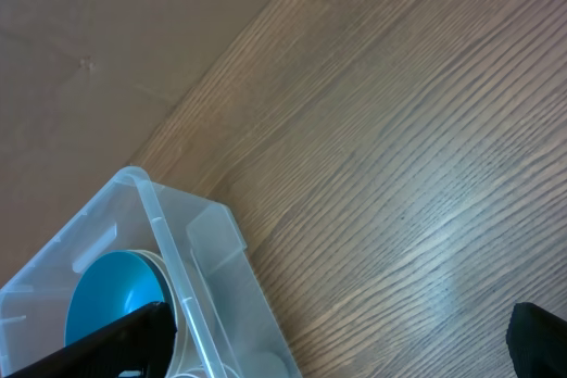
- I want to know the distance between the gripper fingertips and the blue bowl @ x=123, y=284. Measure in inches. Round it.
- 17 in
- left shift needed to align gripper with the container @ x=234, y=351? Yes or no?
- Yes
- Tell me whether the jaws would still fall short of the container @ x=234, y=351 once pushed 10 in along their axis. Yes or no?
- No
- how much up/down does the arm need to go, in the gripper frame, to face the container @ x=234, y=351 straight on
Measure in inches. Round it.
- Down: 7 in
